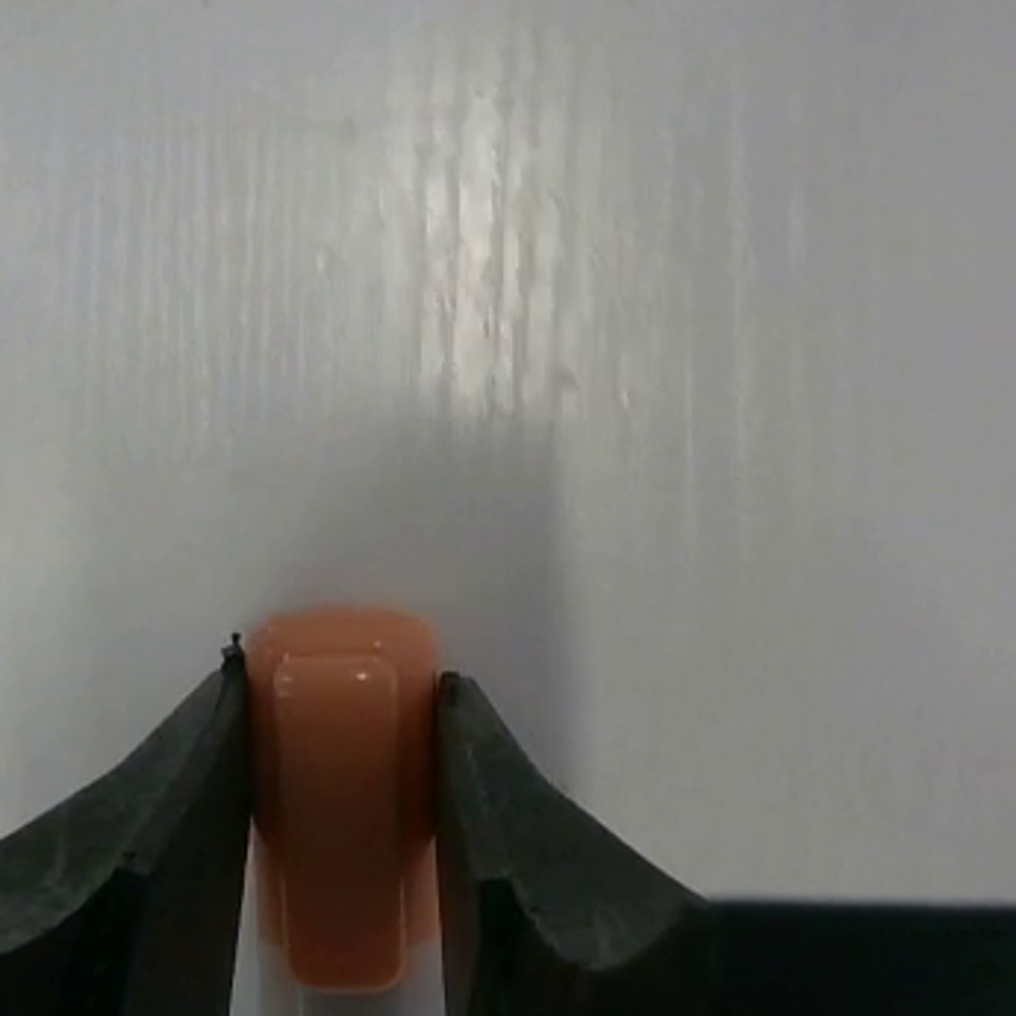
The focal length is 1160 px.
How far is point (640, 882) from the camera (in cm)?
8.2
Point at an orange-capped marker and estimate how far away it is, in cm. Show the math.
Position in the image: (340, 672)
Opposite edges: (341, 611), (341, 990)
Span in pixels = 990 - 611 = 379 px
True span ≈ 4.6 cm
Depth = focal length * true span / span in pixels = 1160 * 4.6 / 379 = 14.1 cm
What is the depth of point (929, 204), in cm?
14.6
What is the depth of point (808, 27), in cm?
14.5
